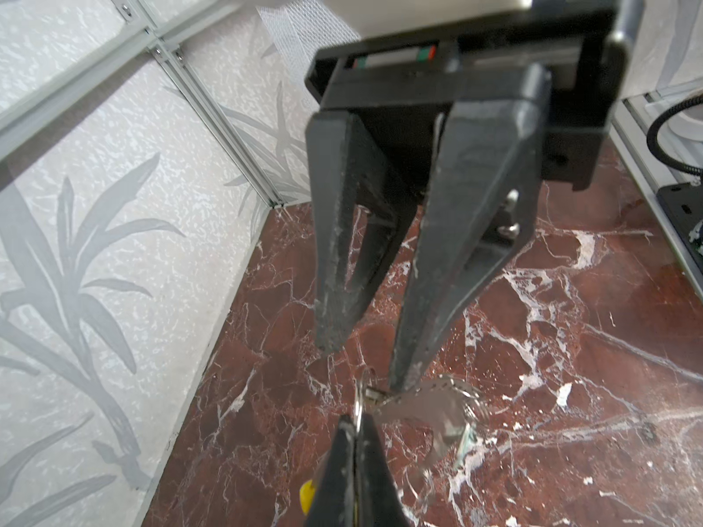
Q1. Which one is closer up, the spot at [63, 271] or the spot at [325, 480]?
a: the spot at [325, 480]
b: the spot at [63, 271]
A1. a

Q2. Guess how far the spot at [17, 122] is from the lens.
a: 0.365 meters
b: 0.090 meters
c: 0.181 meters
A2. a

Q3. Tell me whether the spot at [587, 58] is closer to the camera than the spot at [689, 494].
a: Yes
b: No
A3. a

Q4. Tell me the distance from the viewpoint to the spot at [391, 80].
a: 0.096 meters
b: 0.056 meters
A4. a

Q5. Estimate how far from the lens the spot at [391, 380] is.
a: 0.092 meters
b: 0.044 meters
A5. a

Q6. Please compute the straight-line distance between the spot at [63, 271] and the spot at [325, 480].
a: 1.129 meters
b: 0.528 meters
A6. b

